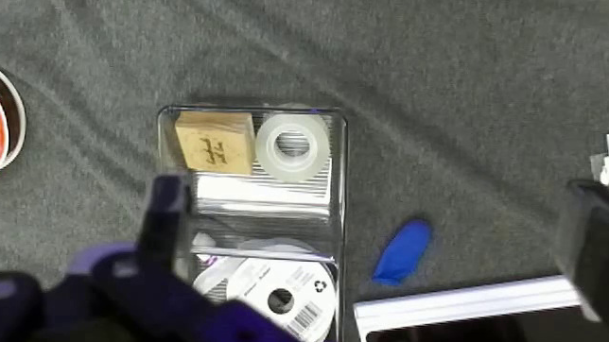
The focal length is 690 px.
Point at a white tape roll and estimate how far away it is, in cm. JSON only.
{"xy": [291, 167], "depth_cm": 51.1}
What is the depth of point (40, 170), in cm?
56.4
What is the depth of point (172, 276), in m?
0.114
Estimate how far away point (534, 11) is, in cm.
46.6
